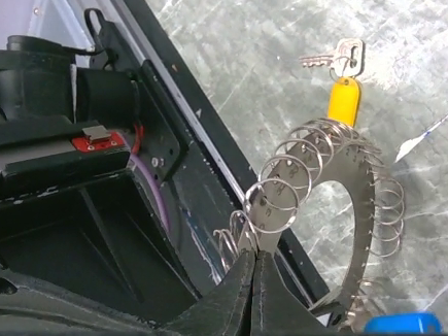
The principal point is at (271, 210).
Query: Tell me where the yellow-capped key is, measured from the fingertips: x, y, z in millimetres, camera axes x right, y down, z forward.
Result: (57, -98, 125)
